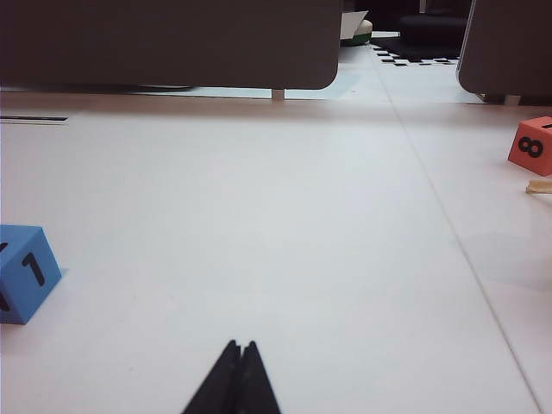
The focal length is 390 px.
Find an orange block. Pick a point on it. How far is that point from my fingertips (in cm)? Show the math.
Where the fingertips would meet: pixel (244, 358), depth ~ 9.6 cm
Orange block: pixel (530, 145), depth ~ 47.2 cm
Ahead = object depth - fingertip depth = 47.2 - 9.6 = 37.6 cm
Right of the fingertips ~ 30.8 cm
Down from the fingertips ~ -11.0 cm
Distance = sqrt(ahead**2 + right**2 + down**2) = sqrt(37.6**2 + 30.8**2 + (-11.0)**2) = 49.8 cm
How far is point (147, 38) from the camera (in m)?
0.649
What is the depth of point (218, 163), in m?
0.491
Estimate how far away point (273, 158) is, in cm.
50.3
